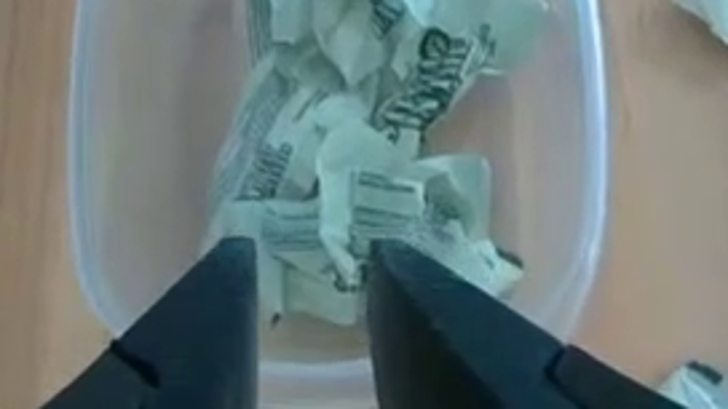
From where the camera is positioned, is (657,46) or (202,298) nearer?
(202,298)

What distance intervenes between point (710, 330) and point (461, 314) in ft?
0.350

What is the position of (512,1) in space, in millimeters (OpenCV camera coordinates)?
(31, -44, 189)

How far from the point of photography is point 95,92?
0.722 feet

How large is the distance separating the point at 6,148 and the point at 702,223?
165 millimetres

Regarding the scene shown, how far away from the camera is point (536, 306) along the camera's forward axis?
183 mm

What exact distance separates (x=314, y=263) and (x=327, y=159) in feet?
0.073

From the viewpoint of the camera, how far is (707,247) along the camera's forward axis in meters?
0.183

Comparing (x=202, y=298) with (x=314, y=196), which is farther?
(x=314, y=196)

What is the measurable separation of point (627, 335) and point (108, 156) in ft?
0.408

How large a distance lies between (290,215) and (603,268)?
0.210 ft

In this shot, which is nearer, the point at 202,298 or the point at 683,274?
the point at 202,298

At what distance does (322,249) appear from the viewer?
0.542 feet

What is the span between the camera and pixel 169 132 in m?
0.212

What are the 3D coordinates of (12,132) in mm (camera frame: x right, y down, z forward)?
(-93, -19, 221)

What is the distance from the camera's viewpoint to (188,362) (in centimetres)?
7.3

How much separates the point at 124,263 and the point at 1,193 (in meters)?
0.042

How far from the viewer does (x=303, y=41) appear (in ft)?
0.628

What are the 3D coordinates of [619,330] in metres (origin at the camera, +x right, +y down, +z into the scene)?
(0.049, 0.024, 0.180)

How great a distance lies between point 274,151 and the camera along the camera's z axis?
7.13 inches

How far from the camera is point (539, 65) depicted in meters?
0.203
